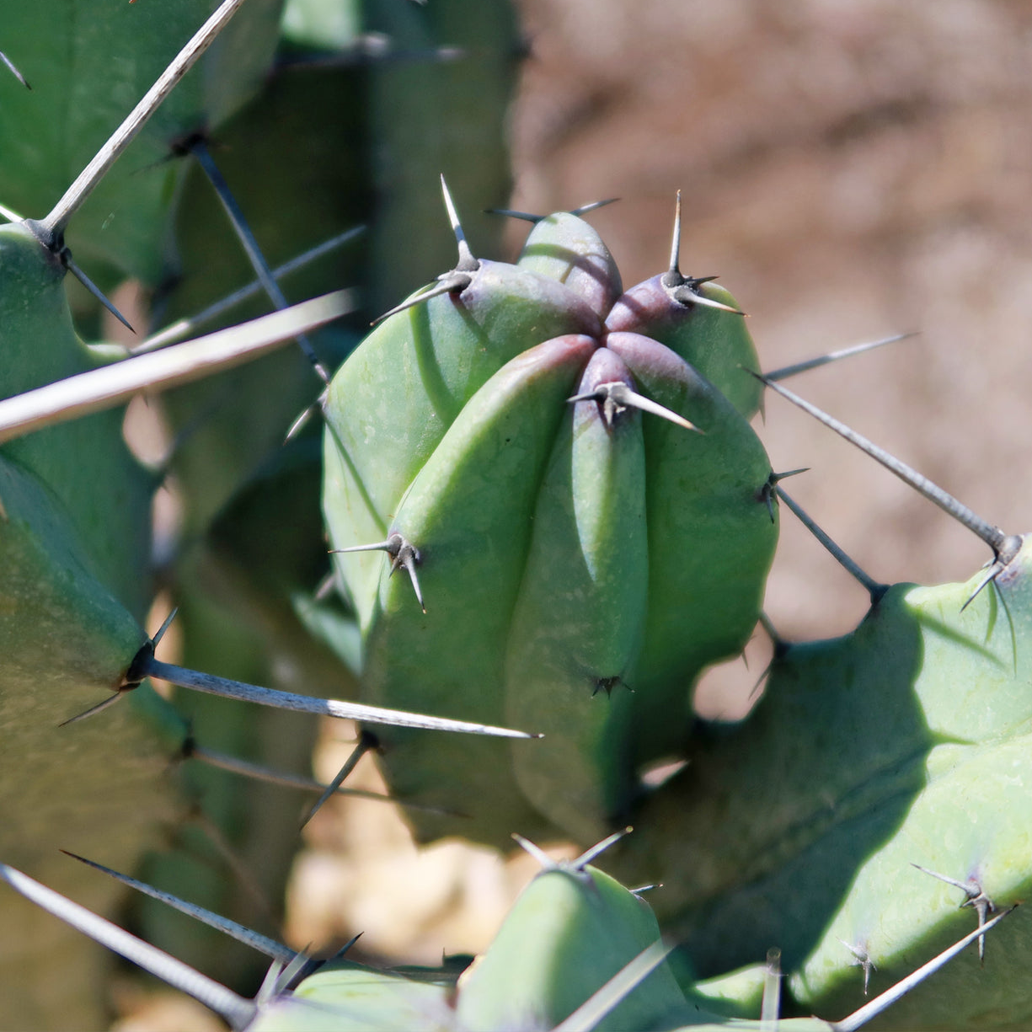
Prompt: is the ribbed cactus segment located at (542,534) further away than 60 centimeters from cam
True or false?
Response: false

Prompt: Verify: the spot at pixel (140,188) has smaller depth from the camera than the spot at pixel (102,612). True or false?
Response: false

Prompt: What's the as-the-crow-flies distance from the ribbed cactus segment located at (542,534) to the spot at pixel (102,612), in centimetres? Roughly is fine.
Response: 6

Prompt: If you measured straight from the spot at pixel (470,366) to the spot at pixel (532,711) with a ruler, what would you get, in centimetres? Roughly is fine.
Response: 5

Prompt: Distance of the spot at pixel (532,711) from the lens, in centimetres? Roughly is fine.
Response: 28

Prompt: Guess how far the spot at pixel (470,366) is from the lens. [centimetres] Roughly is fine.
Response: 26

